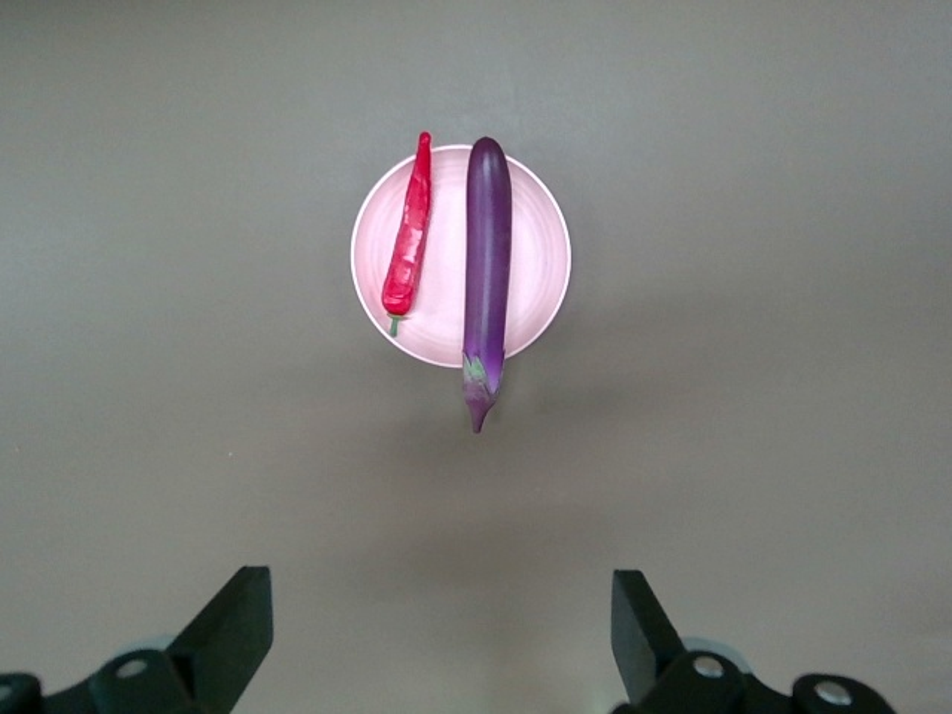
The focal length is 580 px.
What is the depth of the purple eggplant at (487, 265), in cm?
49.1
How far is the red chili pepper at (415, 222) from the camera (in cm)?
51.3
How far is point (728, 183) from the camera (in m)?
0.516
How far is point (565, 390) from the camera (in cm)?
56.5
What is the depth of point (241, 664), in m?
0.131
